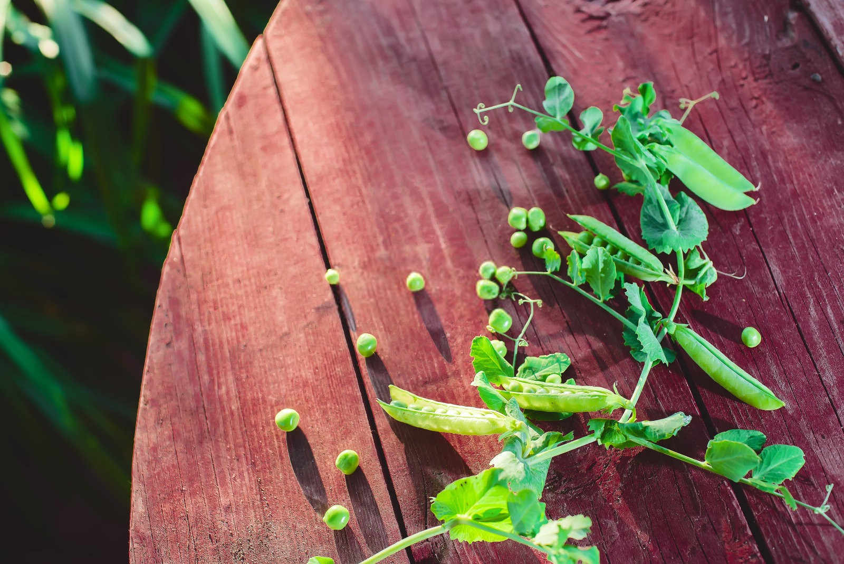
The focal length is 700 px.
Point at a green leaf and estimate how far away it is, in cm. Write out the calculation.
Location: (636, 430)
Endpoints: (594, 434), (688, 424)
Span in the image = √((688 - 594)² + (434 - 424)²) = 95 px
True span ≈ 3.9 cm
Depth = focal length · true span / span in the image = 700 · 3.9 / 95 = 28.7 cm
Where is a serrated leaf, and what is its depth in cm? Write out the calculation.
Location: (475, 506)
Endpoints: (431, 511), (506, 501)
Span in the image = √((506 - 431)² + (511 - 501)²) = 76 px
True span ≈ 2.9 cm
Depth = focal length · true span / span in the image = 700 · 2.9 / 76 = 26.7 cm
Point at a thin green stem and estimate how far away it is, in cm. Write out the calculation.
Location: (584, 294)
Endpoints: (517, 272), (635, 325)
Span in the image = √((635 - 517)² + (325 - 272)²) = 129 px
True span ≈ 5.9 cm
Depth = focal length · true span / span in the image = 700 · 5.9 / 129 = 32.0 cm
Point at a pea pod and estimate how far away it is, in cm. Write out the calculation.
Location: (445, 414)
Endpoints: (379, 403), (514, 428)
Span in the image = √((514 - 379)² + (428 - 403)²) = 137 px
True span ≈ 6.1 cm
Depth = focal length · true span / span in the image = 700 · 6.1 / 137 = 31.2 cm
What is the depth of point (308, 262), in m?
0.35
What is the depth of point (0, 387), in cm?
47.2
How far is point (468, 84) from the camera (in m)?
0.38
